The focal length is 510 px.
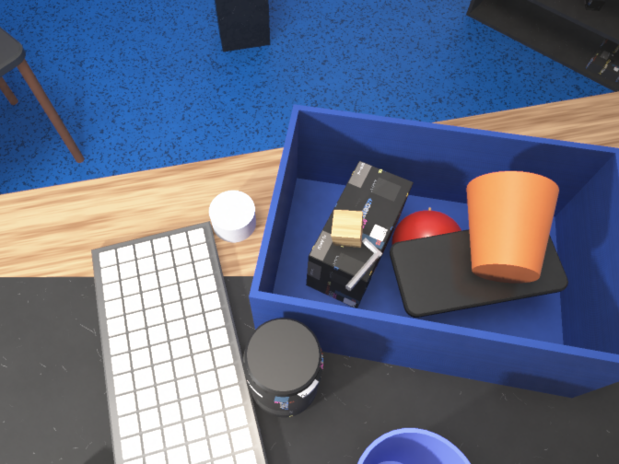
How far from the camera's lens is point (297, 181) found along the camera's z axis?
0.588 meters

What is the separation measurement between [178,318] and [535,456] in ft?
1.148

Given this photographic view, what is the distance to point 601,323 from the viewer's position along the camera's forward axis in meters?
0.450

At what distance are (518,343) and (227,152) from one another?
4.560 ft

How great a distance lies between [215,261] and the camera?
1.726 feet

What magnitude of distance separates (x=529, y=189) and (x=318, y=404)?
0.264 metres

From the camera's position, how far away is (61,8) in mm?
1965

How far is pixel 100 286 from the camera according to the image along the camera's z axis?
508 millimetres

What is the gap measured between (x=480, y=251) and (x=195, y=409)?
284 millimetres

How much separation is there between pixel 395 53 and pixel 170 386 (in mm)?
1701

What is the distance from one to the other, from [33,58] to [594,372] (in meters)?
2.043

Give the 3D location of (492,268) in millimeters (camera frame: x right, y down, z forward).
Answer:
(150, 30, 429)

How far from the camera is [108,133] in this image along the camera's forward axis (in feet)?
5.530

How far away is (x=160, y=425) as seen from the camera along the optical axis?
449mm

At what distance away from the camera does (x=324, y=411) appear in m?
0.475

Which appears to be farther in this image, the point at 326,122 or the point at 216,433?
the point at 326,122

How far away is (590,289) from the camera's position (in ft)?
1.567

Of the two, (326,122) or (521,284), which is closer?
(521,284)

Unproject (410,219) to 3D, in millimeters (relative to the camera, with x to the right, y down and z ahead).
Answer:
(98, -12, 503)

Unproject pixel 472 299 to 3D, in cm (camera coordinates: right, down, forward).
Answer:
(14.1, 5.9, 45.4)
